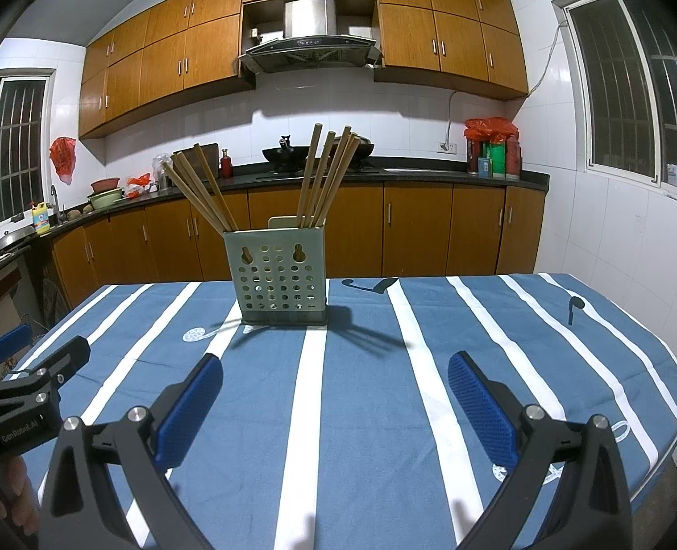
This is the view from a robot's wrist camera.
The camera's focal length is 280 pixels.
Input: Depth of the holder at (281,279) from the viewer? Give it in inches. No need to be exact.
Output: 14 in
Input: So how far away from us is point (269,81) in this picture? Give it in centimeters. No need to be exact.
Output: 164 cm
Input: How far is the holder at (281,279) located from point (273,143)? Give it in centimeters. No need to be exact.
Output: 181 cm
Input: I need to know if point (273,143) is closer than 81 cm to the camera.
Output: No
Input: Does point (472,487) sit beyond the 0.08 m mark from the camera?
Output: Yes
